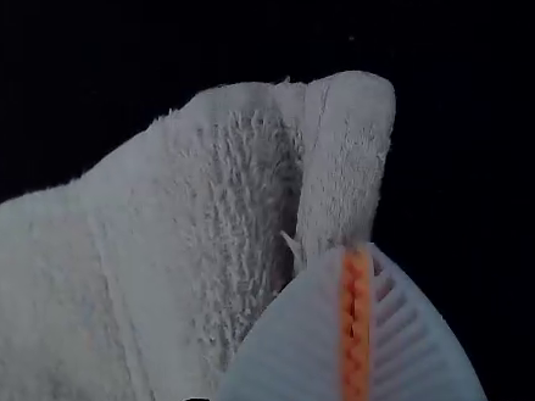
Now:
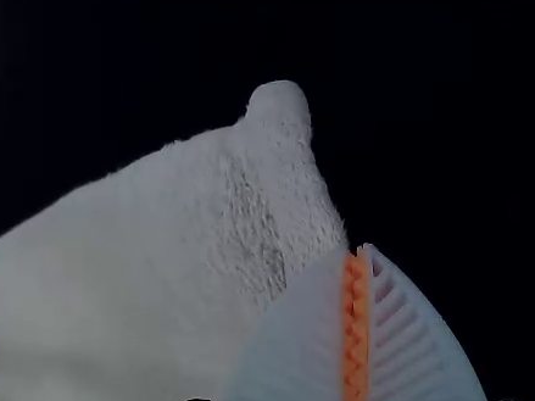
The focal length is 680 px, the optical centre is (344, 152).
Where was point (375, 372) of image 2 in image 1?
moved
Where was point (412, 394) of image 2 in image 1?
moved
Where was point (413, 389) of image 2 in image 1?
moved
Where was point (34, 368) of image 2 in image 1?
out of view
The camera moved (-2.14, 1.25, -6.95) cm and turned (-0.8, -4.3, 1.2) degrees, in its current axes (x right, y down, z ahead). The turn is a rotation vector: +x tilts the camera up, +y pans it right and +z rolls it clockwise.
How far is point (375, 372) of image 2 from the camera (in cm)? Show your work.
Match in image 1: it moved, so can't triangulate
Estimated depth ~ 11.3 cm
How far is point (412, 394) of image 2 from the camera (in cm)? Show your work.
Match in image 1: it moved, so can't triangulate
Estimated depth ~ 10.9 cm
